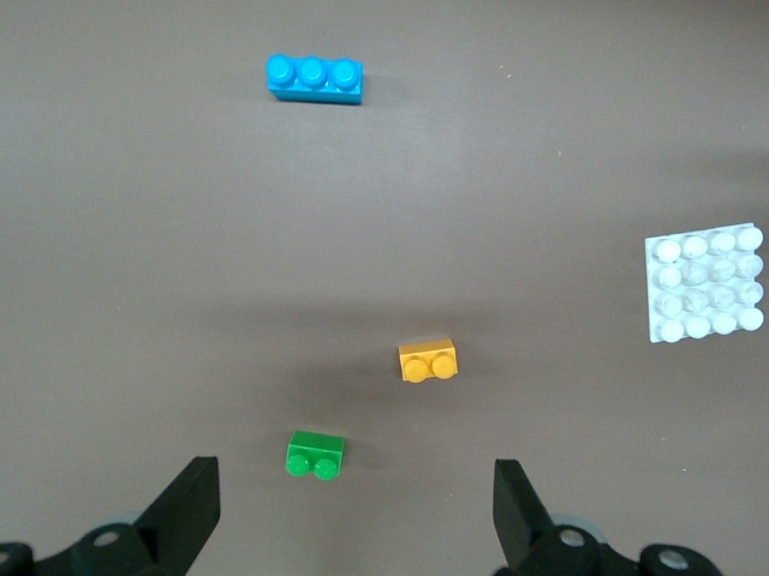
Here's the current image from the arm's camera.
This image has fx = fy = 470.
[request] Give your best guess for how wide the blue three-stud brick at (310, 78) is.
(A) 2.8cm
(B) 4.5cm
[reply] B
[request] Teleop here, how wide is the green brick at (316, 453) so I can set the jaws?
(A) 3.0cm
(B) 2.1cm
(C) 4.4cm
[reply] C
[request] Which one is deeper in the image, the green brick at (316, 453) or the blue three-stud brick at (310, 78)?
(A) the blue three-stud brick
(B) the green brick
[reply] B
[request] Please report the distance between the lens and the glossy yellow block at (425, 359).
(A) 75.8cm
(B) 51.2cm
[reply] B
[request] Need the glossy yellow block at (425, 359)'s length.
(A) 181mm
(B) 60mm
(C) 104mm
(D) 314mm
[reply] B
